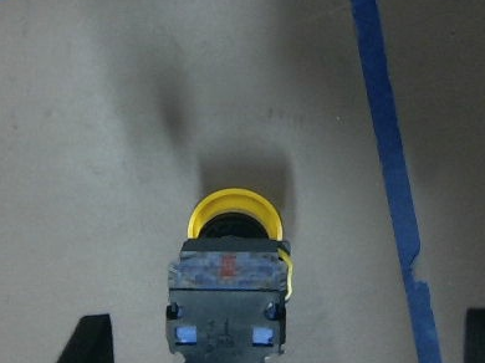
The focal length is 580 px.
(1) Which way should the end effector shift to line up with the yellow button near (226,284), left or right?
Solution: Left, no doubt.
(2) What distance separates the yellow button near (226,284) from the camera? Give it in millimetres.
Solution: Maybe 173 millimeters.
